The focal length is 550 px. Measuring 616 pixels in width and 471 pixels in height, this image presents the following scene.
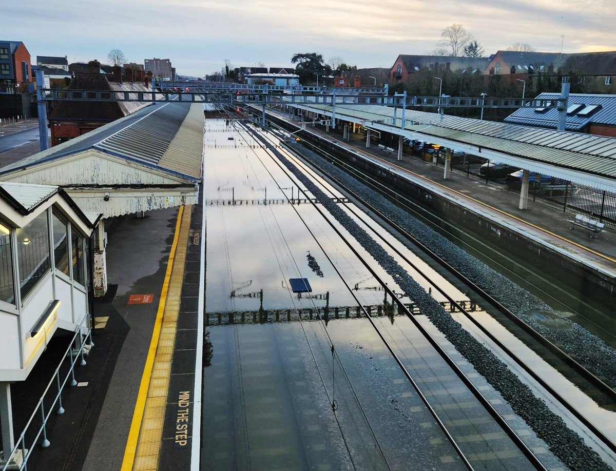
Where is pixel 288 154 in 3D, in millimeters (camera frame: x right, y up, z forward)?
(-1666, 7042, 47656)

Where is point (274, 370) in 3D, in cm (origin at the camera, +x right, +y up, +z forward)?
(-71, -284, 1160)

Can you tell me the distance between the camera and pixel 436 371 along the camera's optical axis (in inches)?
462

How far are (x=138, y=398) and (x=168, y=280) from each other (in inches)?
232

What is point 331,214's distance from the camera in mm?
26219

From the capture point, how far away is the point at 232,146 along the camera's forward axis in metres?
51.8

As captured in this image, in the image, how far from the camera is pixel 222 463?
28.2ft

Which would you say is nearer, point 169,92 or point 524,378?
point 524,378

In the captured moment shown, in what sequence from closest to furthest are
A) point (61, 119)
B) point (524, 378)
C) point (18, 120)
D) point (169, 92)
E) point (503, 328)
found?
point (524, 378), point (503, 328), point (169, 92), point (61, 119), point (18, 120)

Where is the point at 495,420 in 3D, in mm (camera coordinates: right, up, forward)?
(3365, -3319, 9875)

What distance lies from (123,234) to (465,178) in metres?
20.4

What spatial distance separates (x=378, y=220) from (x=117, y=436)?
18286mm

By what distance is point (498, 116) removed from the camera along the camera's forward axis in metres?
56.6

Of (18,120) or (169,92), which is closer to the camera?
(169,92)

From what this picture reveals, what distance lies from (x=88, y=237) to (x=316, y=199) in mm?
19112

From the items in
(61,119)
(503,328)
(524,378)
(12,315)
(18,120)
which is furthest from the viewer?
(18,120)

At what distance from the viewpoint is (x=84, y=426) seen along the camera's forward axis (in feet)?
26.8

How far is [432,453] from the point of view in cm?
884

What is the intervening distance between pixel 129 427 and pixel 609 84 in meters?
57.1

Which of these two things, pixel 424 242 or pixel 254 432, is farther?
pixel 424 242

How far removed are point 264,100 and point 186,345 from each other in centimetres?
2466

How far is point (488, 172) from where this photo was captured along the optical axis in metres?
32.1

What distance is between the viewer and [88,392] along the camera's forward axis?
912 cm
